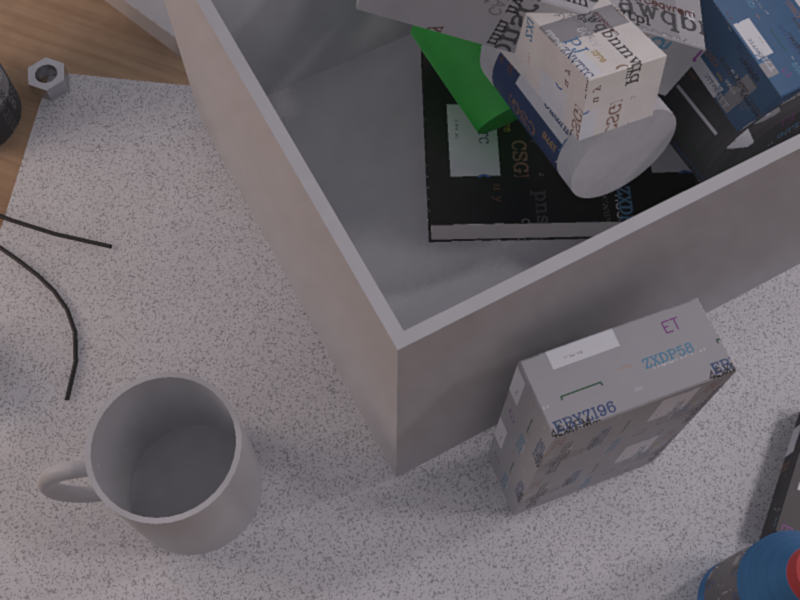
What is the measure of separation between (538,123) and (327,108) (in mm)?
209

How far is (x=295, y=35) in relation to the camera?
0.689m

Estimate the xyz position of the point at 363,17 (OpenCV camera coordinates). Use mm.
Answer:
(-26, -201, 709)

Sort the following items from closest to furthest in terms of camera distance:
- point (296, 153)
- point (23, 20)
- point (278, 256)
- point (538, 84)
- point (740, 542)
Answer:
point (296, 153)
point (538, 84)
point (740, 542)
point (278, 256)
point (23, 20)

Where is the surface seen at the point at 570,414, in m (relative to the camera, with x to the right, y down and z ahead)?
(0.078, 0.053, 0.459)

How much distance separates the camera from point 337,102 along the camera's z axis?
2.389ft

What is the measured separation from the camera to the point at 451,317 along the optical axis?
424 millimetres

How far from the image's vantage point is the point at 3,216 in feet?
2.257

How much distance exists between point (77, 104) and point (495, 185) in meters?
0.313

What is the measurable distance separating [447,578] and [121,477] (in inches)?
7.96

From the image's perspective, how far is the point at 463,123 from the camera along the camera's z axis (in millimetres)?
692

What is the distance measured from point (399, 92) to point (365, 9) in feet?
0.739

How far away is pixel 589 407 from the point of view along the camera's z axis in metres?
0.461

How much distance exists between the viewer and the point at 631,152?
1.861 ft

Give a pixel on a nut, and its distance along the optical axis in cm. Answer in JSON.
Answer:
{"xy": [44, 72], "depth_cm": 73.4}

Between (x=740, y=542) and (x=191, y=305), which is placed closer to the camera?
(x=740, y=542)

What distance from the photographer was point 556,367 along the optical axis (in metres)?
0.469

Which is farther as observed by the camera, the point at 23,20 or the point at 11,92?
the point at 23,20
